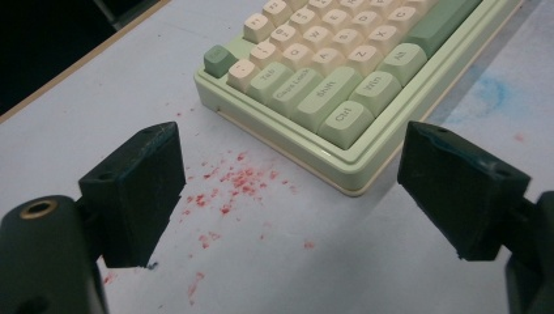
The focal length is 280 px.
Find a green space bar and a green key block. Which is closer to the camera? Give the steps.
Green space bar: at (448, 13), depth ≈ 15.3 cm
Green key block: at (220, 59), depth ≈ 18.4 cm
Compare the depths: 15.3 < 18.4
Closer to the camera: green space bar
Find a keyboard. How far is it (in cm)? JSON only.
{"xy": [335, 68], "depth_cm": 15.9}
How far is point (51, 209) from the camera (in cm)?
6.3
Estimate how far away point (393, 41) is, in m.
0.15
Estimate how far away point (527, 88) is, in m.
0.14
